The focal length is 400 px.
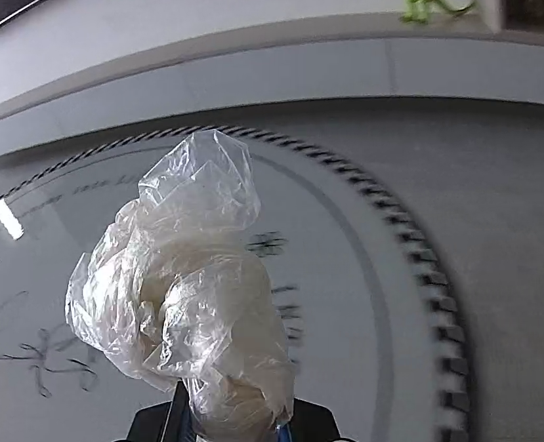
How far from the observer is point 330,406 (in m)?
0.218

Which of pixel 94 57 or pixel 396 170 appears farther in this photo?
pixel 94 57

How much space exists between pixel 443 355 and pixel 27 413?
0.307m

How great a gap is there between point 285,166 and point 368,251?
15.6 centimetres

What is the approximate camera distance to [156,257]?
0.109m

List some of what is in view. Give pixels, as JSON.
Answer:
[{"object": "crumpled clear plastic bag", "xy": [180, 305]}]

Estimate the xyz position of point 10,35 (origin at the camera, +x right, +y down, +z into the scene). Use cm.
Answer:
(-122.7, -96.5, 151.5)

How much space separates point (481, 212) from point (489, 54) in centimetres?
45.5

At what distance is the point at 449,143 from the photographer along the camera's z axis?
3.843 feet

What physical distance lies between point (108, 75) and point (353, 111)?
909 millimetres

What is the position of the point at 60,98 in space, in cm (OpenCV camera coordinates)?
(-82.0, -51.3, 139.0)

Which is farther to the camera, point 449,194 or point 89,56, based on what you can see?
point 89,56

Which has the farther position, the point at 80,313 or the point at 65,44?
the point at 65,44

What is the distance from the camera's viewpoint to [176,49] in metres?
1.347

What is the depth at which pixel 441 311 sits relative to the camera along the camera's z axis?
0.252 meters

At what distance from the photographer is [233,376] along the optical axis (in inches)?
3.52

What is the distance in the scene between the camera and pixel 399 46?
1.013 meters

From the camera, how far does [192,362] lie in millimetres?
95
